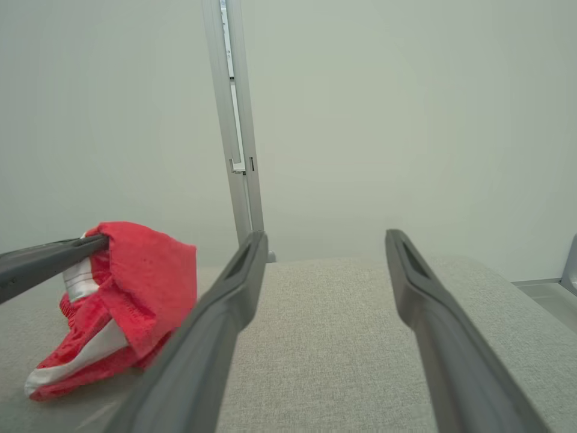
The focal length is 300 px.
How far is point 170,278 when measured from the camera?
27.6cm

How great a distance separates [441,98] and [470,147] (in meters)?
0.148

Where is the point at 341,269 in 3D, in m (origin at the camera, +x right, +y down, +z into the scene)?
(0.085, 0.085, 0.470)

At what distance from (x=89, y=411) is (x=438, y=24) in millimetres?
872

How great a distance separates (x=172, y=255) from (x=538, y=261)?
3.333ft

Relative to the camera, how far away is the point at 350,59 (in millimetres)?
669

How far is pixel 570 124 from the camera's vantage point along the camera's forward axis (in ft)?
2.238

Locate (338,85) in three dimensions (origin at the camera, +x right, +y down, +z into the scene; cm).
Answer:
(11.8, -30.8, 68.9)

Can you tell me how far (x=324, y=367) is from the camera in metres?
0.290

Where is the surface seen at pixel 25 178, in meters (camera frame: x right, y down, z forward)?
(-0.640, -0.093, 0.761)

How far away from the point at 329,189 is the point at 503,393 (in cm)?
73.2

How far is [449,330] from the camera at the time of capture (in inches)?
2.56

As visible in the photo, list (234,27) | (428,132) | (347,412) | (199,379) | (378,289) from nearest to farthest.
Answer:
(199,379)
(347,412)
(378,289)
(234,27)
(428,132)

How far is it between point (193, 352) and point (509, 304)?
43.2 centimetres

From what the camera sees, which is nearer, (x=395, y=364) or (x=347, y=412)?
(x=347, y=412)

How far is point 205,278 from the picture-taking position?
48.3cm

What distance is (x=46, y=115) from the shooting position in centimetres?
71.0

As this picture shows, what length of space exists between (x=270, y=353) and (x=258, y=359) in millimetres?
14

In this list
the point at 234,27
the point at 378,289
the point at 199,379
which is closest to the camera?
the point at 199,379

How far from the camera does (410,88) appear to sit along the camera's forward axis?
0.681m

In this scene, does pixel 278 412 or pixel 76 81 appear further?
pixel 76 81

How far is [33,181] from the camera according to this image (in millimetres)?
764
